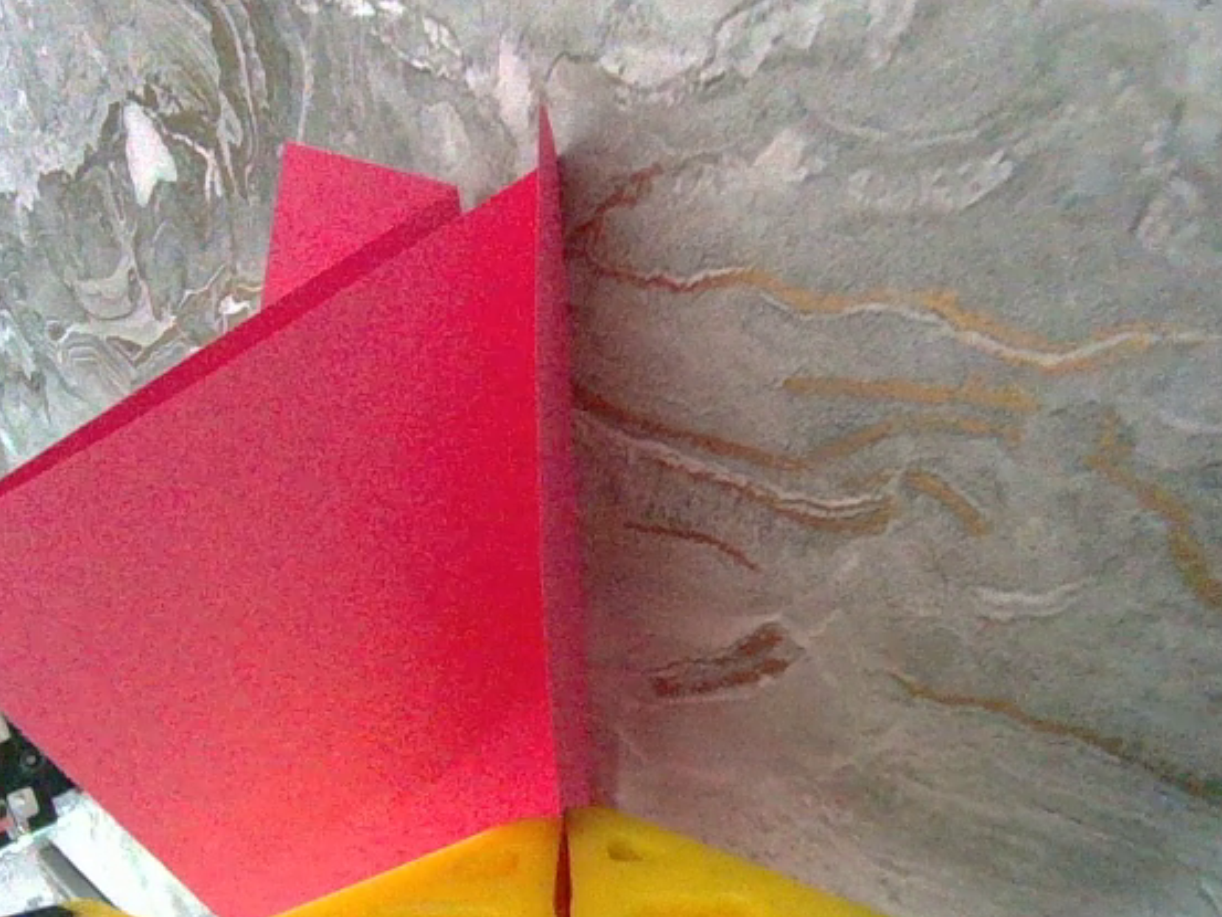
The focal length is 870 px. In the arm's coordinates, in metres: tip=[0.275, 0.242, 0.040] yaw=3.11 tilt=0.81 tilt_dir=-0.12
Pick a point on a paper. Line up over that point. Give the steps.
Paper: pixel (275, 604)
Spot straight below the gripper: (707, 752)
Gap right in the image ≈ -0.051 m
Gap up in the image ≈ 0.014 m
Image right, in the arm's axes = (cos(yaw), sin(yaw)) = (cos(3.11), sin(3.11)) = (-1.000, 0.032)
Image up, in the arm's axes = (-sin(yaw), cos(yaw)) = (-0.032, -1.000)
Move = gap right × image right + gap up × image up = -0.051 × (-1.000, 0.032) + 0.014 × (-0.032, -1.000) = (0.051, -0.016) m
Goal = tip + move = (0.275, 0.242) + (0.051, -0.016) = (0.326, 0.226) m
Distance to move = √(0.051² + (-0.016)²) = 0.053 m
Lined up to begin with (within 0.02 m)? 0.053 ≥ 0.02, so no
